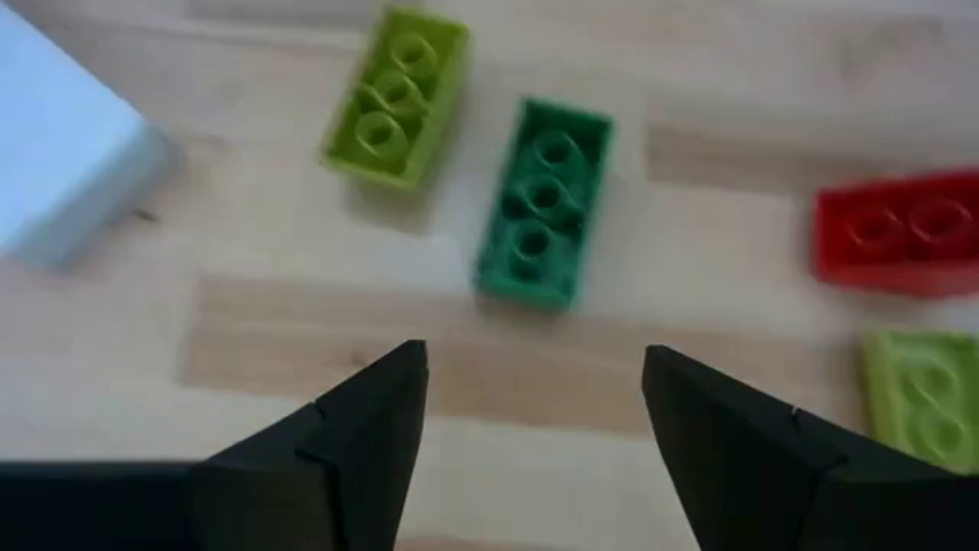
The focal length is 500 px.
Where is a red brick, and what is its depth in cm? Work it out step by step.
Position in the image: (904, 230)
Endpoints: (895, 179), (895, 293)
Apparent size = 293 - 179 = 114 px
Real size ≈ 3.8 cm
Depth = focal length × real size / apparent size = 500 × 3.8 / 114 = 16.7 cm
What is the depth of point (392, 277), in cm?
17.2
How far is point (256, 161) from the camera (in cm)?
18.2
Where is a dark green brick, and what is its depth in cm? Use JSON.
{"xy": [545, 199], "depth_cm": 16.0}
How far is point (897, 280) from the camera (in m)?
0.16
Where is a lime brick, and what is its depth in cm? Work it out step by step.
Position in the image: (395, 101)
Endpoints: (355, 78), (450, 117)
Apparent size = √((450 - 355)² + (117 - 78)²) = 103 px
Real size ≈ 3.4 cm
Depth = focal length × real size / apparent size = 500 × 3.4 / 103 = 16.5 cm
